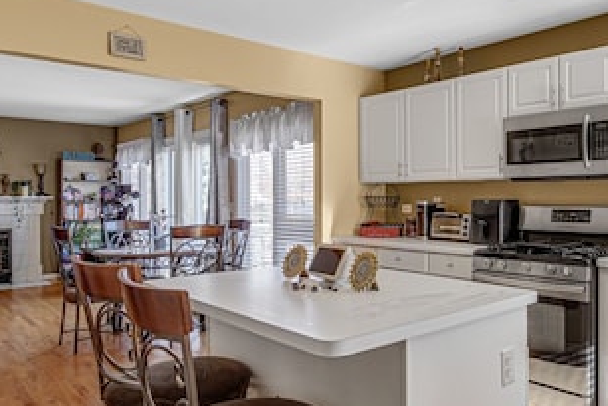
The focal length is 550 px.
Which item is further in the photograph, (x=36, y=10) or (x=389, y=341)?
(x=36, y=10)

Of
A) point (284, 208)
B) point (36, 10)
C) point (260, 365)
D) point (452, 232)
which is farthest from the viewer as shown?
point (284, 208)

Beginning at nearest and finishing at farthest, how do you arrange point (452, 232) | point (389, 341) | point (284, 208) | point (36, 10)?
point (389, 341), point (36, 10), point (452, 232), point (284, 208)

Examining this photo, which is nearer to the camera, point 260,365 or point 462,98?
point 260,365

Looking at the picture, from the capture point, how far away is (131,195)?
8929 millimetres

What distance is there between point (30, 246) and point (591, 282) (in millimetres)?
8268

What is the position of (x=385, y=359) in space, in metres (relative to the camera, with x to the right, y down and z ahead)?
(0.23, 0.43, 1.51)

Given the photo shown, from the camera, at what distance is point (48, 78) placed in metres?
6.00

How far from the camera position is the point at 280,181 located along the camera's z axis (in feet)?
19.1

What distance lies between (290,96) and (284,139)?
95 centimetres

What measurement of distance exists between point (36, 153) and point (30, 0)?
6.33 m

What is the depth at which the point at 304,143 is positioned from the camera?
5.17 m

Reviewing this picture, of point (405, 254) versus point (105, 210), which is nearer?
point (405, 254)

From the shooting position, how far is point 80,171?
948 cm

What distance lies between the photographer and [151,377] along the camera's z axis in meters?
1.93

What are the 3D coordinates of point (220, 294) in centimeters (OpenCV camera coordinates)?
(-26, 31, 197)

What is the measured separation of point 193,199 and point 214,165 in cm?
92

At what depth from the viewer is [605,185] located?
3257 mm

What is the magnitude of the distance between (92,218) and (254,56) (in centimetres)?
608

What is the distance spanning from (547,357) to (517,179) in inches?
48.1

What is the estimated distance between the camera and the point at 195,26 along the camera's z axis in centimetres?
396

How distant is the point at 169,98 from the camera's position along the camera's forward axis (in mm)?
6827

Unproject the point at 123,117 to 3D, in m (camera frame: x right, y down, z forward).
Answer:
(-2.53, -1.25, 8.73)
